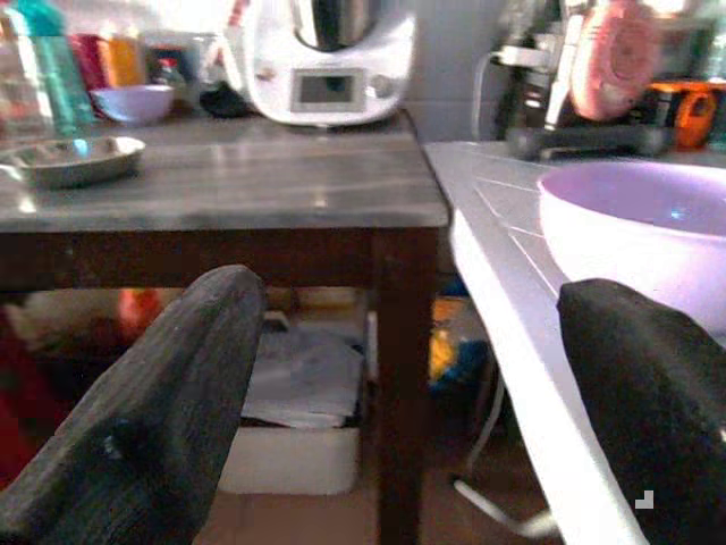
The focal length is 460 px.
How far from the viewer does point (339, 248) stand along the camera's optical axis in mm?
455

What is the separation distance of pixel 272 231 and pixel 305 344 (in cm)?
57.6

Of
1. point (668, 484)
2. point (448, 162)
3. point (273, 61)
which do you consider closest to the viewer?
point (668, 484)

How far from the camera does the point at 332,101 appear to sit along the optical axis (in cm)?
76.2

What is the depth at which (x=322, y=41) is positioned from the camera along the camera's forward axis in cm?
77.8

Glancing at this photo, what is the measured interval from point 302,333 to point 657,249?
2.871ft

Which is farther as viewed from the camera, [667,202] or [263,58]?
[263,58]

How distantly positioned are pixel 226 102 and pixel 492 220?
0.740 metres

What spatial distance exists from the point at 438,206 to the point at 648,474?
0.370 m

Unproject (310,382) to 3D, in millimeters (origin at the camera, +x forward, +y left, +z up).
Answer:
(901, 103, -230)

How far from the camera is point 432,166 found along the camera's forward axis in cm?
59.1

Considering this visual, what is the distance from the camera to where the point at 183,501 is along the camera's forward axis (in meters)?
0.064

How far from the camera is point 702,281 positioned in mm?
184

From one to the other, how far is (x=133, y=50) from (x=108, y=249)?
0.691 metres

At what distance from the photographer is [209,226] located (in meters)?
0.431

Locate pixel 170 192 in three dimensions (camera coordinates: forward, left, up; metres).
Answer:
(0.481, 0.201, 0.076)

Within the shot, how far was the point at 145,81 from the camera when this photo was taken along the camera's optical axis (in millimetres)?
993

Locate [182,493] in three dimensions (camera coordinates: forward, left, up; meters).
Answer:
(0.064, 0.025, -0.032)

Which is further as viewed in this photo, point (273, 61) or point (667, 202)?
point (273, 61)

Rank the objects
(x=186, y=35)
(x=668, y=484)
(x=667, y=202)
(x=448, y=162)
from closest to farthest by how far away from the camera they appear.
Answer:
(x=668, y=484) < (x=667, y=202) < (x=448, y=162) < (x=186, y=35)

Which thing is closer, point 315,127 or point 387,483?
point 387,483

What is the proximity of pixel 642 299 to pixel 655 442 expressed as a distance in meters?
0.027

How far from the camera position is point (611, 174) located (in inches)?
11.30
